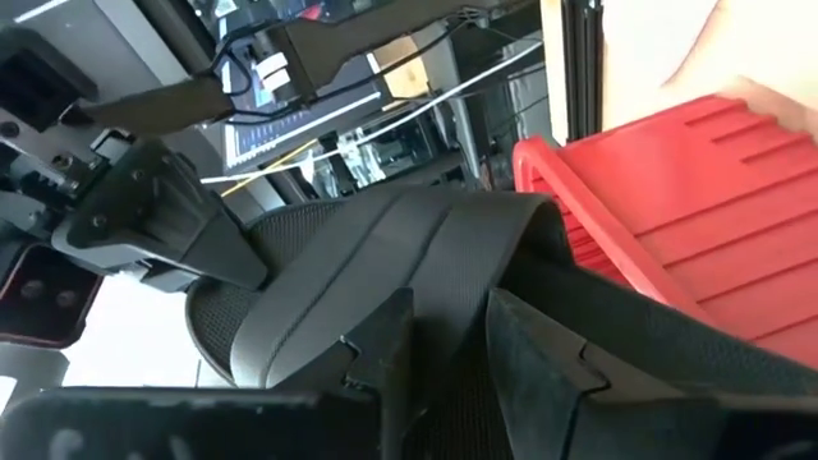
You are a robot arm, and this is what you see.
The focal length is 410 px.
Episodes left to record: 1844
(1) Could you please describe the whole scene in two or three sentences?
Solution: A dark gripper is close to a black, fabric-like item with a broad band across it, and a red plastic bin sits to the right. Another robot gripper reaches in from the left. Screens, cables and other equipment fill the background.
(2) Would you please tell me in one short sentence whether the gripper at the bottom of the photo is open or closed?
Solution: The gripper is partly open, with a gap between its jaws.
(3) Determine the displacement, expressed in the gripper frame, that brings the fingertips to the wide strap at 422,257. Report lengths in inches. Use signs: + is right and up and forward.
Solution: -0.3, 0.3, 0.7
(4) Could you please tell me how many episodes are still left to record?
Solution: 1844 episodes
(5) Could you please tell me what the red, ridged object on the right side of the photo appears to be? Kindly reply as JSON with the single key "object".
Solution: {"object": "plastic bin or basket"}
